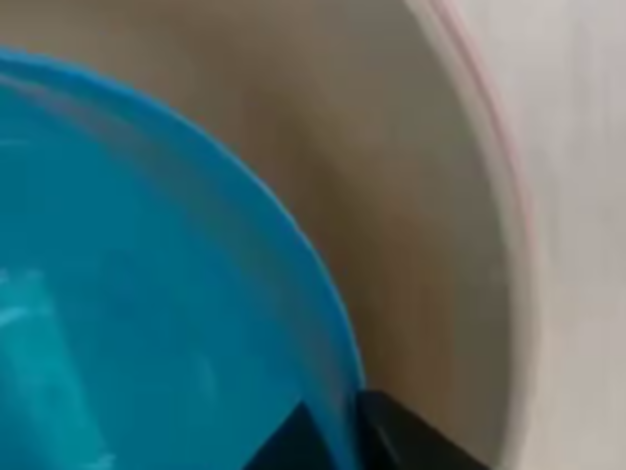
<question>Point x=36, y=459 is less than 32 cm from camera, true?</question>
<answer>Yes.</answer>
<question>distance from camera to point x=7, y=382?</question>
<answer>13.7 cm.</answer>
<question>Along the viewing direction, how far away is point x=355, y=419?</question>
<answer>9.3 cm.</answer>
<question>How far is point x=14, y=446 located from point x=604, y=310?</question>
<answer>15.2 cm.</answer>
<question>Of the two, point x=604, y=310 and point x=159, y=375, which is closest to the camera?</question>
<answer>Point x=159, y=375.</answer>
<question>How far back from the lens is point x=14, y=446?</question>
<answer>13.6 cm.</answer>
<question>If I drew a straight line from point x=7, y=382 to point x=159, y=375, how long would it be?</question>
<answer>3.0 cm.</answer>
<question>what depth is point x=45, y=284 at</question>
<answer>13.9 cm.</answer>
